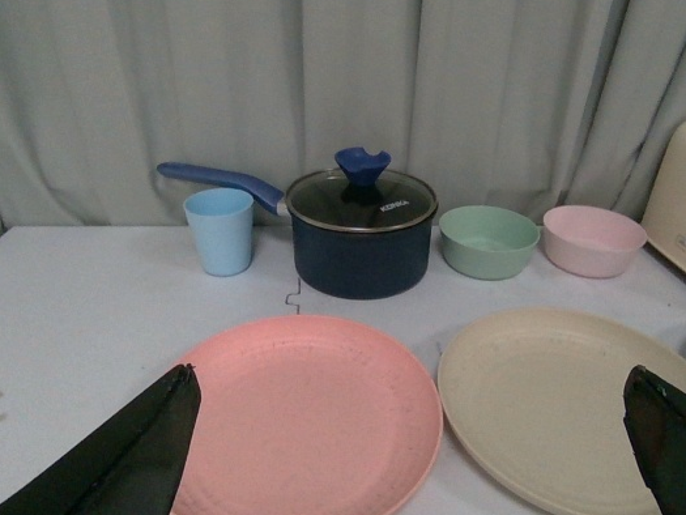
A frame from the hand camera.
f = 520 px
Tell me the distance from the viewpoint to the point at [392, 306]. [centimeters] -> 56.3 centimeters
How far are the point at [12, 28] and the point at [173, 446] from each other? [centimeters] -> 62.4 centimeters
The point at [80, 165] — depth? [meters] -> 0.642 meters
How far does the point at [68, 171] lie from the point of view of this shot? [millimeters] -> 647 millimeters
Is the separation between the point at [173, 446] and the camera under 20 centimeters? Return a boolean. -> true
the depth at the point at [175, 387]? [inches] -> 3.5 inches
